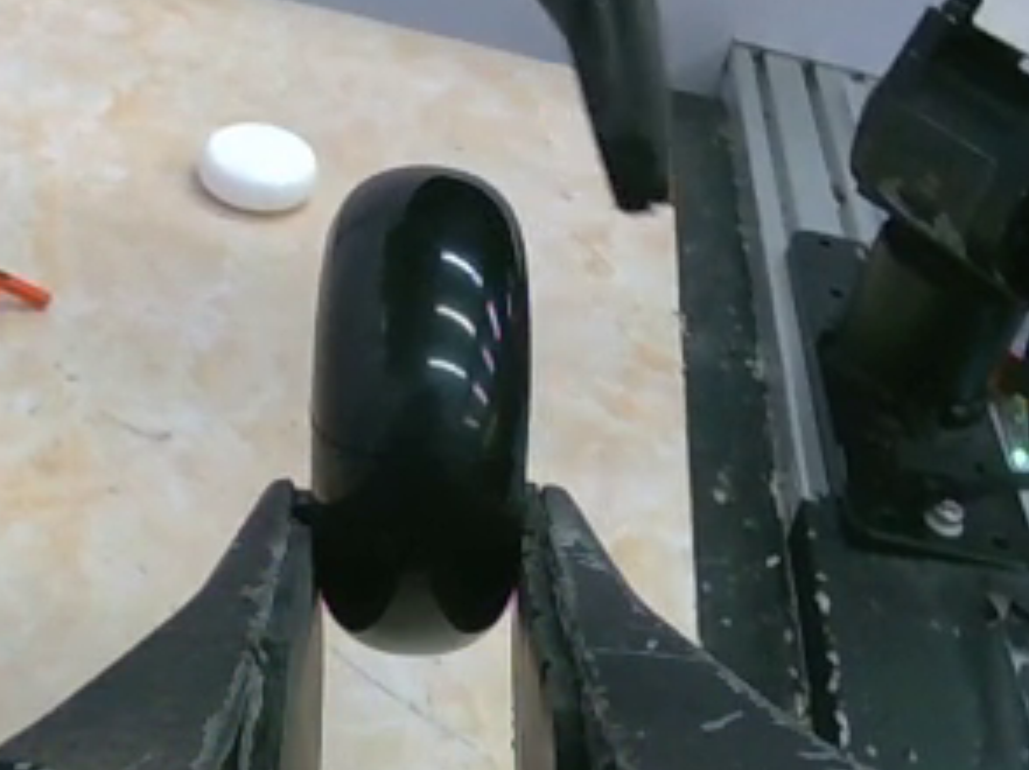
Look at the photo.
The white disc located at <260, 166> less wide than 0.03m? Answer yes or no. No
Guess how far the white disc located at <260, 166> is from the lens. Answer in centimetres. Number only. 55.5
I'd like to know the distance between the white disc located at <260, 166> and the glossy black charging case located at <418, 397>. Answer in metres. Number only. 0.446
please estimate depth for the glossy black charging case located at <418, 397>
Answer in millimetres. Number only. 121
